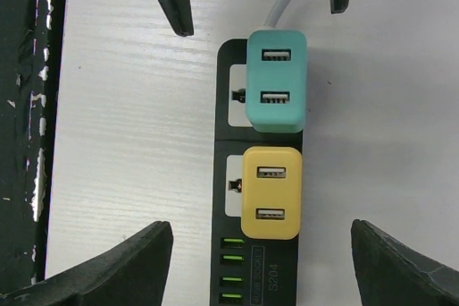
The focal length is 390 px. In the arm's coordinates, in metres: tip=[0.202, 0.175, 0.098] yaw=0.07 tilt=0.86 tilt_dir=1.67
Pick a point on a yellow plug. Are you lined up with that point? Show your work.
Yellow plug: at (271, 165)
Spot straight below the gripper: (261, 221)
Offset right in the picture ≈ 0.005 m
Offset up in the picture ≈ 0.025 m
Picture right, in the arm's axes = (cos(yaw), sin(yaw)) = (cos(0.07), sin(0.07)) = (0.998, 0.070)
Picture up, in the arm's axes = (-sin(yaw), cos(yaw)) = (-0.070, 0.998)
Move = offset right · picture right + offset up · picture up = 0.005 · (0.998, 0.070) + 0.025 · (-0.070, 0.998) = (0.003, 0.025) m
Target = tip + move = (0.202, 0.175) + (0.003, 0.025) = (0.205, 0.200) m
Distance to move = √(0.003² + 0.025²) = 0.025 m
Lined up (within 0.02 m)? 0.025 ≥ 0.02, so no
